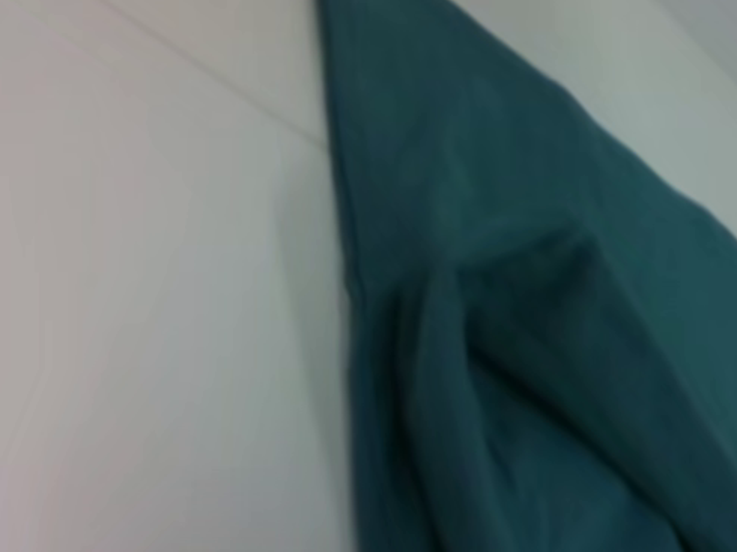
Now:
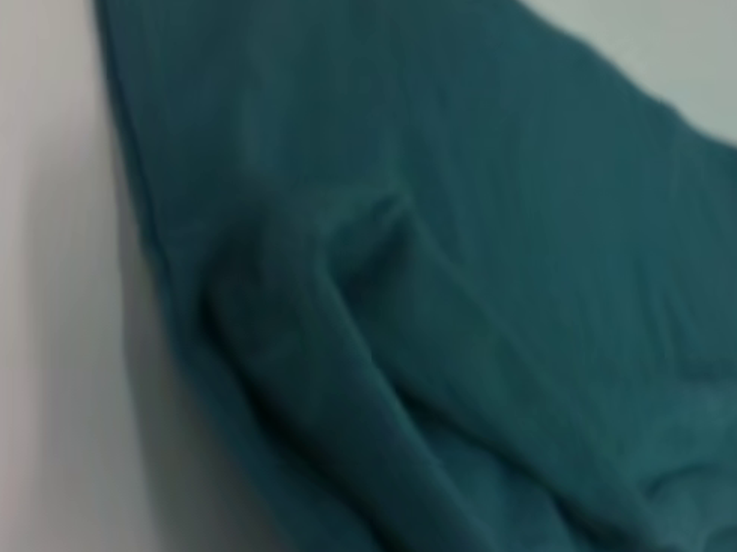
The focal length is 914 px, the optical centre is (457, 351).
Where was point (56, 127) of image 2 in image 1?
[238, 268]
